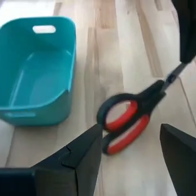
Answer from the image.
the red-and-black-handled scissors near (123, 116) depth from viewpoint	17.9 cm
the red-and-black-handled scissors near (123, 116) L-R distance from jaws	left: 0.3 cm
